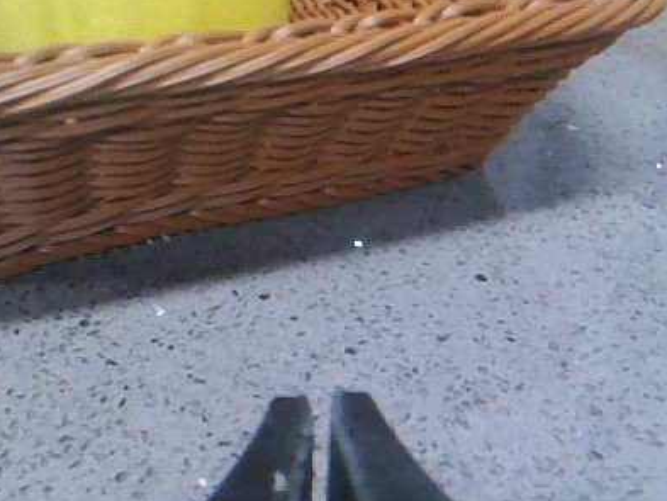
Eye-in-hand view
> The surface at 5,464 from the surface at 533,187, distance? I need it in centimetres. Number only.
17.4
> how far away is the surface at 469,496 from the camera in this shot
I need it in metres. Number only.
0.166
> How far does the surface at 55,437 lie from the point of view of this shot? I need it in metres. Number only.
0.173
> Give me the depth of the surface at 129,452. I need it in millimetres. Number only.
171
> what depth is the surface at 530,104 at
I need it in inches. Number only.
9.6
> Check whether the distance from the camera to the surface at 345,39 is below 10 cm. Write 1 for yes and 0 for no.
0
